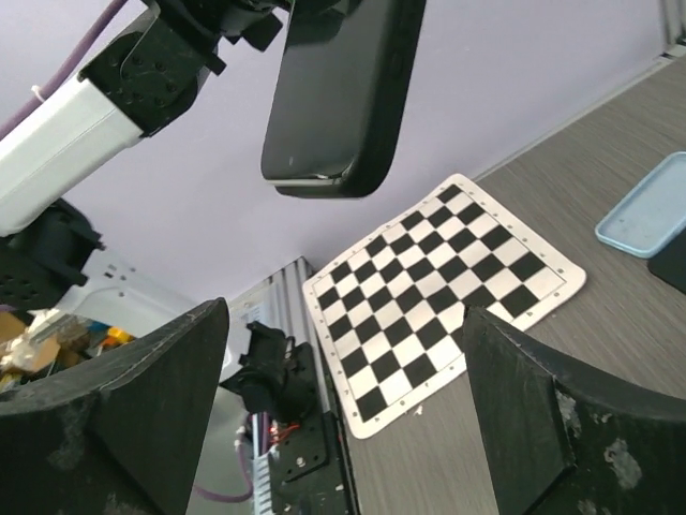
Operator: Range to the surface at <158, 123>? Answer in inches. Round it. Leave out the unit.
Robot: 13
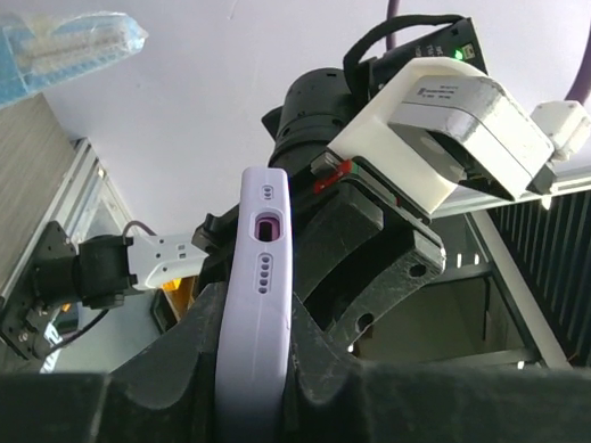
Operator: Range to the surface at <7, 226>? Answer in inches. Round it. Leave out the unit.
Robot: 23
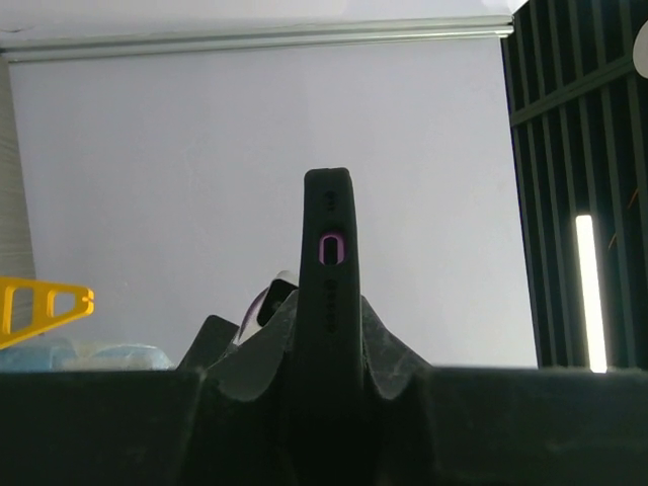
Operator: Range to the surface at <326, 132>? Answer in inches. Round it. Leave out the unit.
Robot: 34
